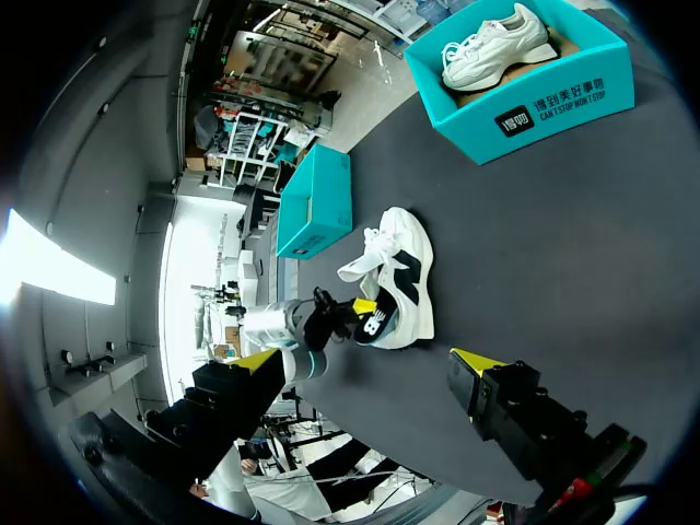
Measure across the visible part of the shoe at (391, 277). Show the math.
True size: about 16.2 cm
Edges: (340, 278), (427, 277)
Size in the image = sqrt((427 - 340)^2 + (278 - 277)^2) = 87 px
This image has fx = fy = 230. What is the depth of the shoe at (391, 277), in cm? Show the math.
Distance = focal length * true size / size in the image = 230 * 16.2 / 87 = 42.8 cm
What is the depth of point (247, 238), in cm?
369.1
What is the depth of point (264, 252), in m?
1.836
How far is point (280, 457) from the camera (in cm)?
149.9
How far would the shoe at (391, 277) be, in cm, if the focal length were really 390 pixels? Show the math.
Distance = focal length * true size / size in the image = 390 * 16.2 / 87 = 72.6 cm
